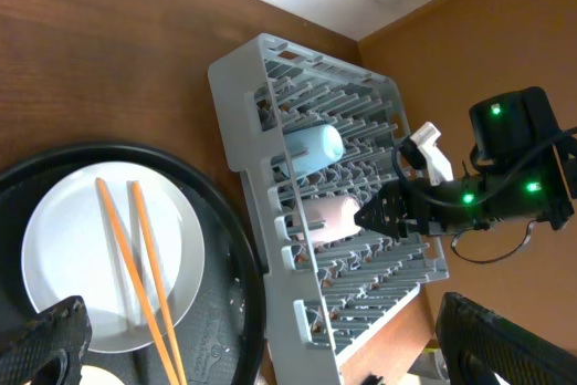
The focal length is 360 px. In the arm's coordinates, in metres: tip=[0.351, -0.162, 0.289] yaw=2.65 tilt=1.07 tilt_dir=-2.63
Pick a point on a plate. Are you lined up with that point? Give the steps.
Plate: pixel (72, 258)
Where the gripper would land, going straight down: (6, 318)
Offset right in the image ≈ 0.040 m
Offset up in the image ≈ 0.056 m
Image right, in the arm's axes = (cos(yaw), sin(yaw)) = (cos(2.65), sin(2.65)) = (-0.882, 0.472)
Image up, in the arm's axes = (-sin(yaw), cos(yaw)) = (-0.472, -0.882)
Move = offset right · image right + offset up · image up = 0.040 · (-0.882, 0.472) + 0.056 · (-0.472, -0.882) = (-0.062, -0.031) m
New position = tip + move = (0.351, -0.162) + (-0.062, -0.031) = (0.289, -0.193) m
Distance to move = √((-0.062)² + (-0.031)²) = 0.069 m
Lined up (within 0.02 m)? 0.069 ≥ 0.02, so no
